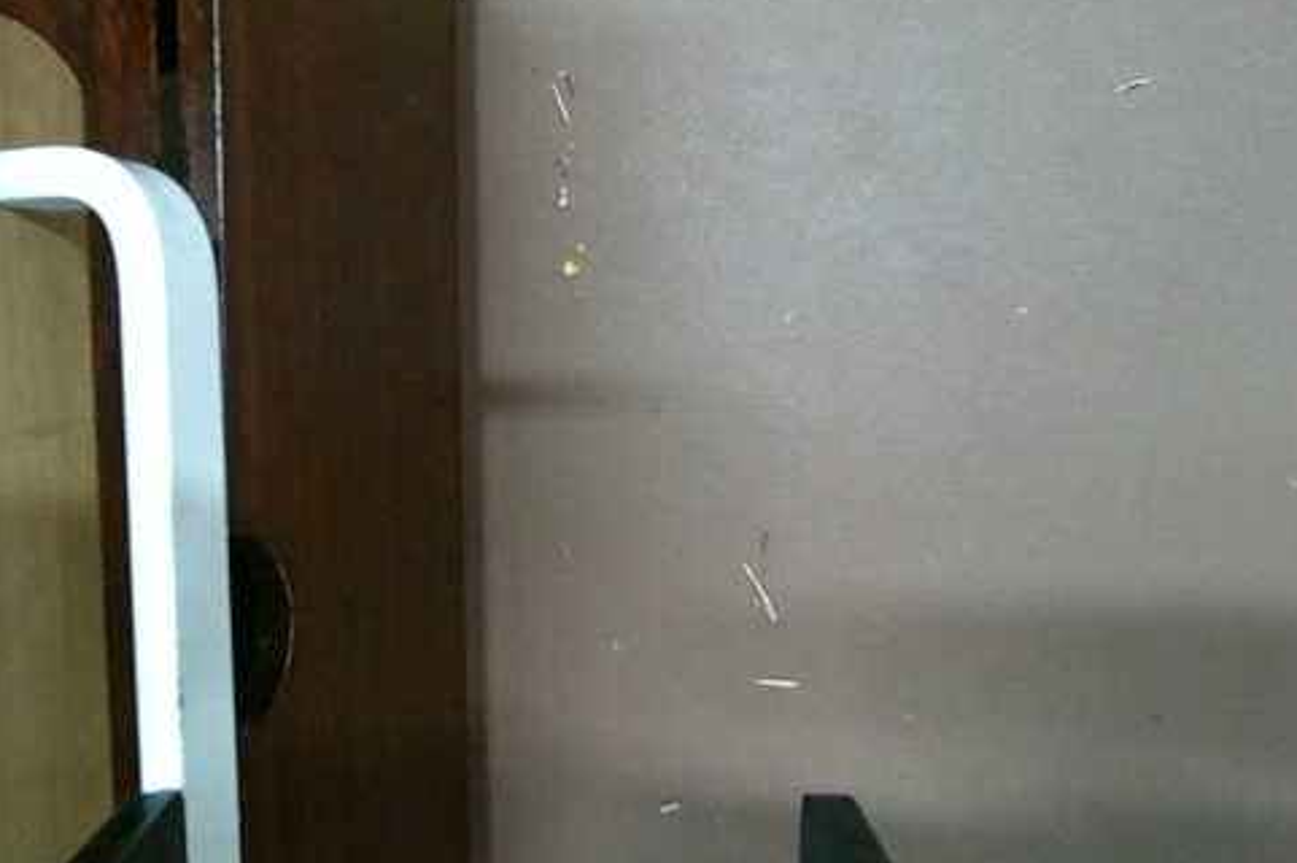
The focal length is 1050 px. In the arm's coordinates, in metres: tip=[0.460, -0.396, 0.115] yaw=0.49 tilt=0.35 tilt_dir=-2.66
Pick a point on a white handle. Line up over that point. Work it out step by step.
White handle: pixel (165, 276)
Where the gripper would land: (684, 616)
Gap right in the picture ≈ -0.037 m
Gap up in the picture ≈ 0.086 m
Picture right, in the arm's axes = (cos(yaw), sin(yaw)) = (cos(0.49), sin(0.49)) = (0.882, 0.471)
Picture up, in the arm's axes = (-sin(yaw), cos(yaw)) = (-0.471, 0.882)
Move = gap right × picture right + gap up × picture up = -0.037 × (0.882, 0.471) + 0.086 × (-0.471, 0.882) = (-0.073, 0.058) m
New position = tip + move = (0.460, -0.396) + (-0.073, 0.058) = (0.387, -0.338) m
Length of the move = √((-0.073)² + 0.058²) = 0.093 m
Lined up already (within 0.02 m)? 0.093 ≥ 0.02, so no
